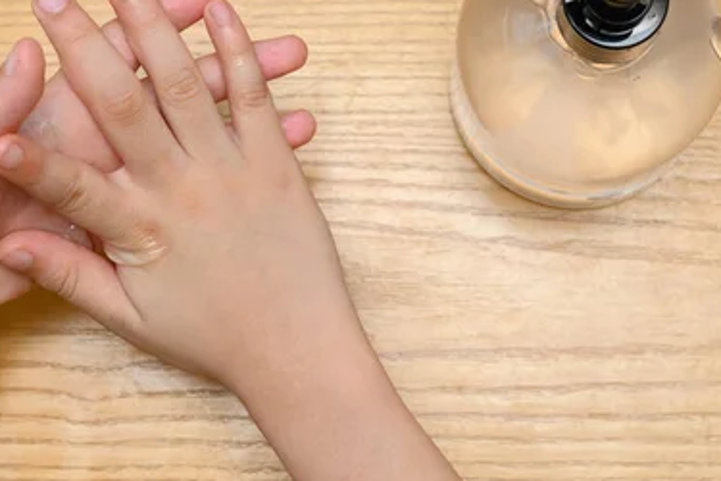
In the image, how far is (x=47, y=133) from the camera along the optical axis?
470mm

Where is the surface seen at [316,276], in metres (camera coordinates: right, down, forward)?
(-0.02, 0.02, 0.48)

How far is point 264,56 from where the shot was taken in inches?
18.9

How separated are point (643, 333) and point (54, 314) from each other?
0.88ft

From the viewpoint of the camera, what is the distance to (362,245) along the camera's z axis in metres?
0.51

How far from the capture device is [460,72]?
0.49 metres

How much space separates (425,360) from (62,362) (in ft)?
0.54

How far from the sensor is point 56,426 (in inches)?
19.5

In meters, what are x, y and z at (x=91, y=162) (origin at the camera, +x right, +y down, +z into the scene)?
(-0.12, -0.03, 0.47)

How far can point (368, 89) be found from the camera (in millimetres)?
518

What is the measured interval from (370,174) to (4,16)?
7.4 inches

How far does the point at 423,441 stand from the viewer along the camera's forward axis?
47cm

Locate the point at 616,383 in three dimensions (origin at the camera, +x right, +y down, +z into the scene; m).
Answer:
(0.12, 0.06, 0.50)

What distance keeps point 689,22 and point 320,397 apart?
0.71ft

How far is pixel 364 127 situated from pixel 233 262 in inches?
3.8

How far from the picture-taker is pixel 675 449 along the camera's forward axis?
0.50 meters

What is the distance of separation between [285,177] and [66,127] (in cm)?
10

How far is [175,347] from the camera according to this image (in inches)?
18.6
